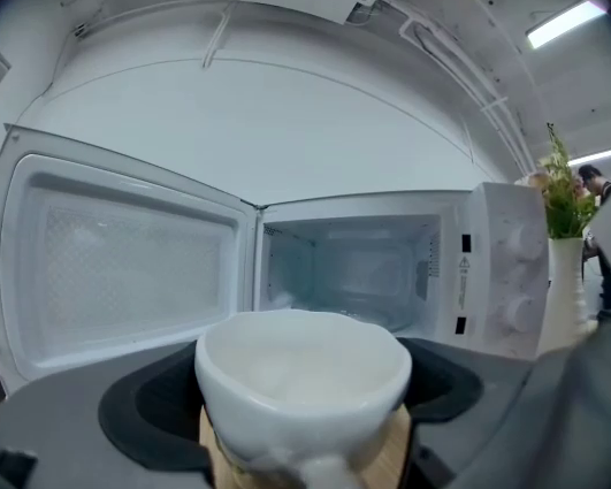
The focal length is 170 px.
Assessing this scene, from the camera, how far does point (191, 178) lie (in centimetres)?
19.2

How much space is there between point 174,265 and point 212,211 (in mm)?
89

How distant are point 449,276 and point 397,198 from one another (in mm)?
122

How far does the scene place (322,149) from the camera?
86.0 centimetres

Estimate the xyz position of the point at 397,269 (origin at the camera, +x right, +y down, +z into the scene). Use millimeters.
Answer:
(256, 68, 446)

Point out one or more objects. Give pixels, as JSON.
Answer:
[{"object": "white cup", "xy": [303, 365]}]

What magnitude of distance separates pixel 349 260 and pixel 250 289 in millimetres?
315

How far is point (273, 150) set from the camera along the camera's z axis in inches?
30.76

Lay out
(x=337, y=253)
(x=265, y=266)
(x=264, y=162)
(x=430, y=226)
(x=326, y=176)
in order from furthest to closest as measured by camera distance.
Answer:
(x=326, y=176)
(x=264, y=162)
(x=337, y=253)
(x=265, y=266)
(x=430, y=226)

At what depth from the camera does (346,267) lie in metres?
0.507

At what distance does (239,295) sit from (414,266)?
395 millimetres

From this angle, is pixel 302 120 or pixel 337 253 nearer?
pixel 337 253

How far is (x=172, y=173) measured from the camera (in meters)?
0.169

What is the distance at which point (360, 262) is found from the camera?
0.492 meters

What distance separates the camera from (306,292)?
1.614 feet

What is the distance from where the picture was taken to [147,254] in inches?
6.09

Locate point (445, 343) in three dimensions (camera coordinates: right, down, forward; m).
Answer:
(0.181, 0.124, 0.166)

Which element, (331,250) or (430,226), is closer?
(430,226)
